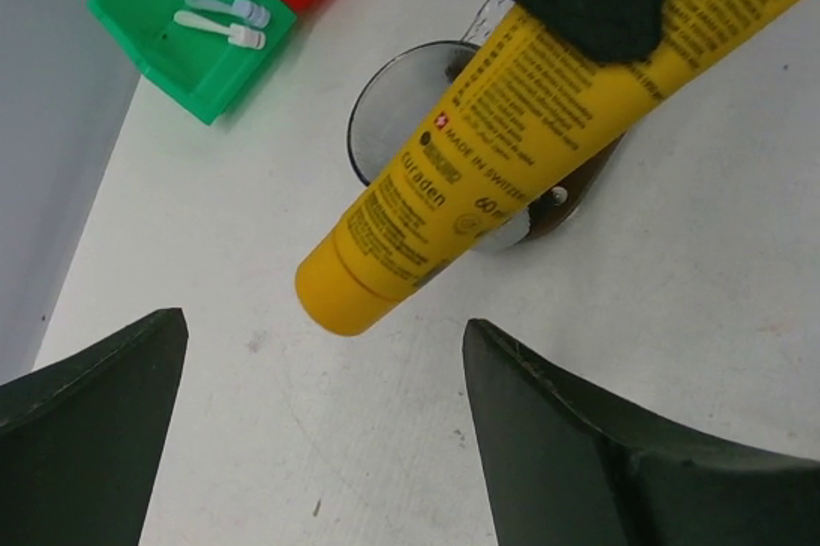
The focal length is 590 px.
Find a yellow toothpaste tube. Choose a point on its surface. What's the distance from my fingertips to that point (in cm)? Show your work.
Where the fingertips would meet: pixel (321, 328), depth ≈ 14.9 cm
Yellow toothpaste tube: pixel (532, 110), depth ≈ 12.4 cm
Ahead = object depth - fingertip depth = 12.4 - 14.9 = -2.5 cm
Right of the fingertips ≈ 4.5 cm
Down from the fingertips ≈ -4.9 cm
Distance = √(ahead² + right² + down²) = √((-2.5)² + 4.5² + (-4.9)²) = 7.1 cm
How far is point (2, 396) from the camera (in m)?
0.090
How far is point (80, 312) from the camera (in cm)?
57.2
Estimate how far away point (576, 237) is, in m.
0.359
